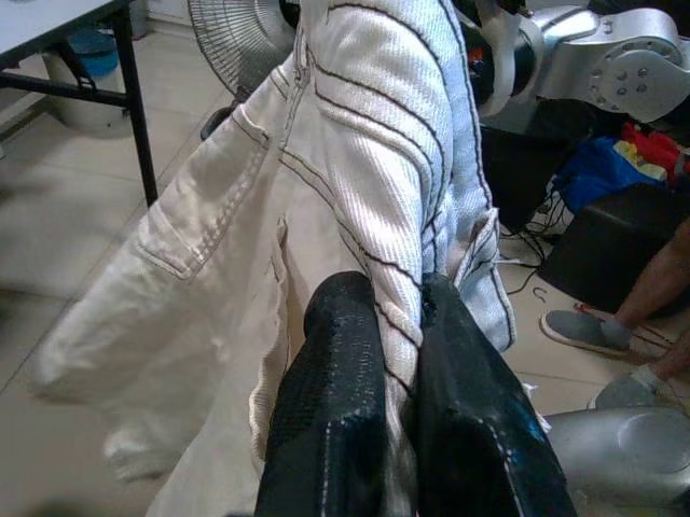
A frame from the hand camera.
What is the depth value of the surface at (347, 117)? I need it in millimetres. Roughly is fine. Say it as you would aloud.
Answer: eighty-nine millimetres
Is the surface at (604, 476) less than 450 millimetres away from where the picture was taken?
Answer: yes
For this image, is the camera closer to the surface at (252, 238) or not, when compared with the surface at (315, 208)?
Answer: no
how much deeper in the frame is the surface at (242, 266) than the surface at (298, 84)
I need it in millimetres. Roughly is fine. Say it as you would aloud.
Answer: sixty-two millimetres
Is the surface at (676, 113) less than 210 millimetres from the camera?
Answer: no
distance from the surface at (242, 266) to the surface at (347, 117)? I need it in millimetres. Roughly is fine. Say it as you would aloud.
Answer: one hundred thirty-four millimetres
